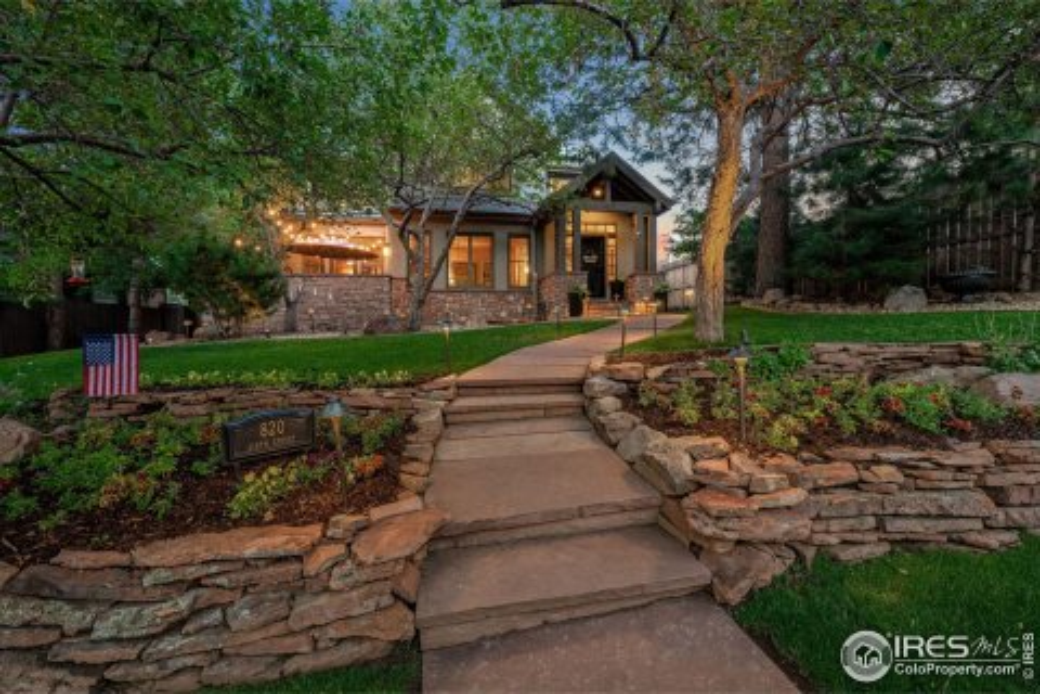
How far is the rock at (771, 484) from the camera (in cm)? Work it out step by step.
Edge pixels: (748, 486), (788, 480)
True span ≈ 26.3 cm
Span in the image = √((788 − 748)² + (486 − 480)²) = 40 px
Focal length ≈ 440 px
Depth = focal length × true span ÷ span in the image = 440 × 26.3 ÷ 40 = 289.3 cm
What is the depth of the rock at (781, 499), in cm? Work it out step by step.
Edge pixels: (753, 504), (808, 494)
True span ≈ 35.3 cm
Span in the image = √((808 − 753)² + (504 − 494)²) = 56 px
Depth = focal length × true span ÷ span in the image = 440 × 35.3 ÷ 56 = 277.4 cm
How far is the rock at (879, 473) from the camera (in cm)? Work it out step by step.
Edge pixels: (860, 474), (903, 474)
True span ≈ 29.5 cm
Span in the image = 903 − 860 = 43 px
Depth = focal length × true span ÷ span in the image = 440 × 29.5 ÷ 43 = 301.9 cm
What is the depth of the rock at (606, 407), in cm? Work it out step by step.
Edge pixels: (586, 409), (622, 402)
True span ≈ 35.7 cm
Span in the image = √((622 − 586)² + (409 − 402)²) = 37 px
Depth = focal length × true span ÷ span in the image = 440 × 35.7 ÷ 37 = 424.5 cm
